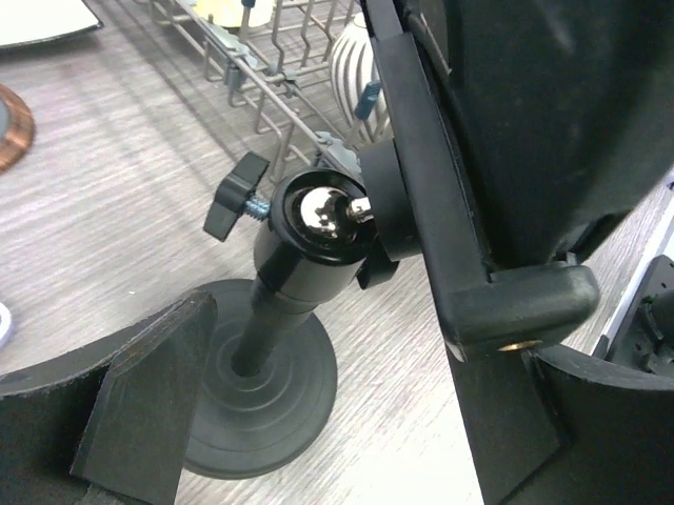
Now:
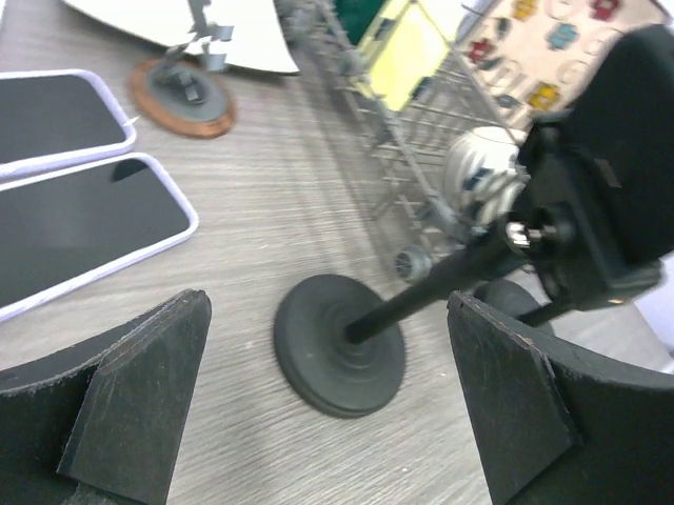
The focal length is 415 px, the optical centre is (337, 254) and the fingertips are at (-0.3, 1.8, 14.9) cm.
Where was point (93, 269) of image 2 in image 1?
out of view
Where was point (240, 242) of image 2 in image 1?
[93, 304]
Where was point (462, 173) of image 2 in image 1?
[348, 95]
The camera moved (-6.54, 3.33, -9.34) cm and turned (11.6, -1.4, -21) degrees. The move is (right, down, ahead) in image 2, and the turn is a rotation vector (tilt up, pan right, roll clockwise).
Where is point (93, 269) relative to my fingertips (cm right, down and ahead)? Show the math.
Same point in image 1: out of view, so can't triangulate
Depth by eye ≈ 24.7 cm
Right of the camera ≈ -14.7 cm
Down from the camera ≈ 0.9 cm
Offset = (right, down, depth) - fingertips = (-14.7, 0.9, 24.7) - (-0.3, 1.8, 14.9) = (-14.4, -0.9, 9.8) cm
If I closed now, would that point be between the fingertips? no
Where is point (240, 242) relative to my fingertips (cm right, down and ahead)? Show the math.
Same point in image 1: (93, 304)
Lens distortion: small
With the camera's turn undone = (93, 304) rotated by (-11.6, 1.4, 21) degrees = (84, 297)
Disparity in x = 84 - 240 = -156 px
Pixels from centre = 84 - 337 = -253 px
Depth = (focal length · move right - pixels from centre · move ahead) / disparity = (415 · (-6.54) - (-253) · (-9.34)) / (-156) = (-2714.1 - 2363.02) / (-156) = -5077.12 / (-156) = 32.5 cm
Right of the camera = (x - centre x) · depth / focal length = (240 - 337) · 32.5 / 415 = -7.6 cm
Down from the camera = (y - centre y) · depth / focal length = (242 - 254) · 32.5 / 415 = -0.9 cm
Offset = (right, down, depth) - fingertips = (-7.6, -0.9, 32.5) - (-0.3, 1.8, 14.9) = (-7.3, -2.7, 17.6) cm
If I closed now, would that point be between the fingertips? no
